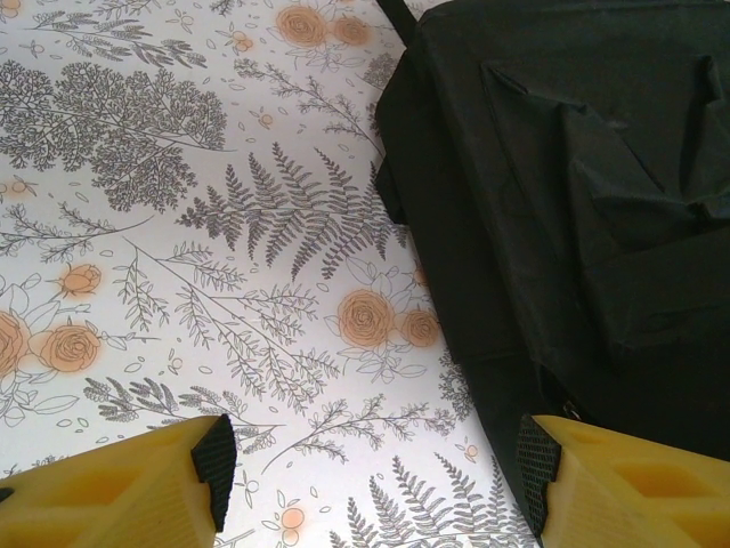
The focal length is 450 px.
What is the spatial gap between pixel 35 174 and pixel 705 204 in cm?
40.1

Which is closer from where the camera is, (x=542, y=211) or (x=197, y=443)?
(x=197, y=443)

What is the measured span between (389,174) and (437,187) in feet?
0.168

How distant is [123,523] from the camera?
5.7cm

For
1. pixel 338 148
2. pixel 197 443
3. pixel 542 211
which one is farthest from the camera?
pixel 338 148

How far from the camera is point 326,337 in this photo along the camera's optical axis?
0.294 meters

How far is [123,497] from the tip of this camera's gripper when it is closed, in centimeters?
4.8

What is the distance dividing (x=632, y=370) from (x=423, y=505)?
153mm

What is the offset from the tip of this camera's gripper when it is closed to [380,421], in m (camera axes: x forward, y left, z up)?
(0.196, -0.006, -0.062)

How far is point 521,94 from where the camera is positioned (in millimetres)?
263

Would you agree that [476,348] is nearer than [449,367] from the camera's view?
Yes

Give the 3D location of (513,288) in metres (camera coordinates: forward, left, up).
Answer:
(0.231, -0.075, -0.007)

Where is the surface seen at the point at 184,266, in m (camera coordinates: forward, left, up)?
(0.278, 0.116, 0.005)

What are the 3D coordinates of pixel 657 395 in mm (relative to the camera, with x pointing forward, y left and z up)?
(216, -142, -59)

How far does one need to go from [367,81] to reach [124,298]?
24.3cm

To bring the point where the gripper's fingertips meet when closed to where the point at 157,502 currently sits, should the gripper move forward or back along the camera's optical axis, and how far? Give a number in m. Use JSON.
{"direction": "back", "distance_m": 0.030}

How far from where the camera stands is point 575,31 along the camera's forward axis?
284 millimetres

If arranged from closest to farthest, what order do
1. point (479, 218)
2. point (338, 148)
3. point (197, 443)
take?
point (197, 443) < point (479, 218) < point (338, 148)

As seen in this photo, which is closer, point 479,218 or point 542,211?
point 542,211

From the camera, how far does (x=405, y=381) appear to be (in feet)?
0.991

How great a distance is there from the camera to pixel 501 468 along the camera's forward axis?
30.0 centimetres

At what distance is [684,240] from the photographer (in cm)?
24.3

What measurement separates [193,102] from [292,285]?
0.147 m

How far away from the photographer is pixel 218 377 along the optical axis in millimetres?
267

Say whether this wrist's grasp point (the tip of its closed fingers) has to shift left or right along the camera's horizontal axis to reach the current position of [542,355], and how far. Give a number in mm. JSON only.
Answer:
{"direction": "right", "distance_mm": 84}

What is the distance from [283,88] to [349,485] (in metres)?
0.282

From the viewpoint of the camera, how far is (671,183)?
258mm
